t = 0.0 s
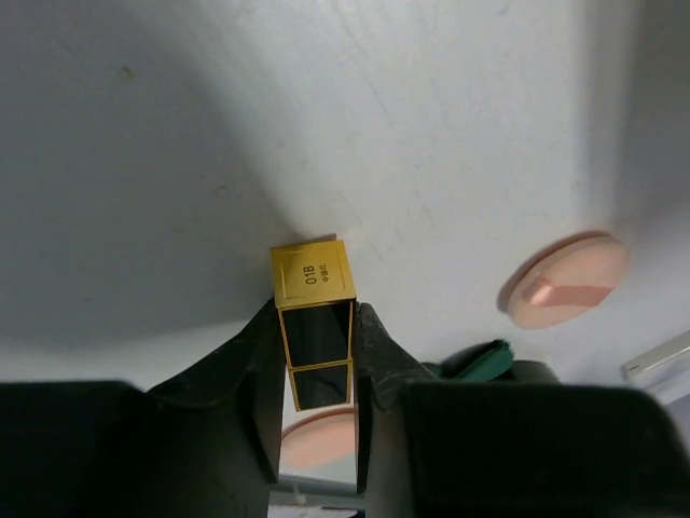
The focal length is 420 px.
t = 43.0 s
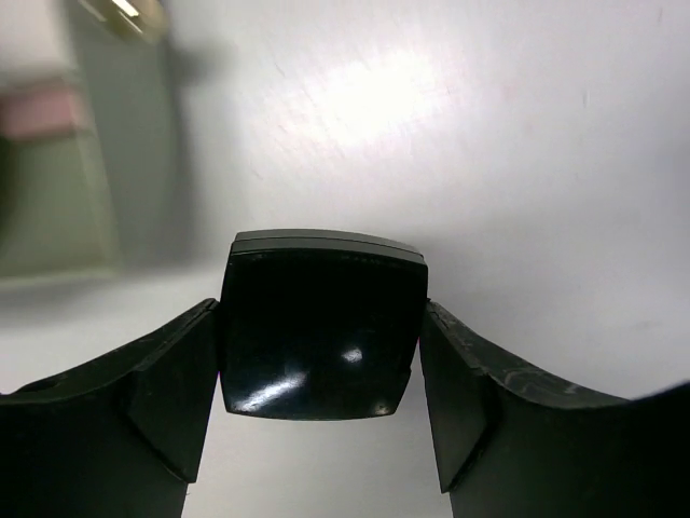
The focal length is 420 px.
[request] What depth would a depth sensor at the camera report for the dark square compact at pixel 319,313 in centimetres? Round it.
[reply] 14 centimetres
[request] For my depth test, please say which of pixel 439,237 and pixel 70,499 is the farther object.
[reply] pixel 439,237
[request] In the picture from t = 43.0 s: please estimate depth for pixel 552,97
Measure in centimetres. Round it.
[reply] 22 centimetres
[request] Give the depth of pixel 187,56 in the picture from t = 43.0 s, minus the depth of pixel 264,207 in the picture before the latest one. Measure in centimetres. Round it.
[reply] 13 centimetres
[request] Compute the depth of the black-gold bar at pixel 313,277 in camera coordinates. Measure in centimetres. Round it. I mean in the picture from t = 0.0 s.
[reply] 13 centimetres
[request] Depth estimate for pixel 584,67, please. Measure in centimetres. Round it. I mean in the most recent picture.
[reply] 22 centimetres
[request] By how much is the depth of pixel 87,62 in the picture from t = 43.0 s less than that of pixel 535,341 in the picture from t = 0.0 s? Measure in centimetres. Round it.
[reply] 10 centimetres
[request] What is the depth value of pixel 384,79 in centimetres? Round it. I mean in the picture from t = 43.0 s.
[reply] 23 centimetres
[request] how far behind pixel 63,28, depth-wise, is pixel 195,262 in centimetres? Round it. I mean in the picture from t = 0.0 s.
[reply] 5 centimetres
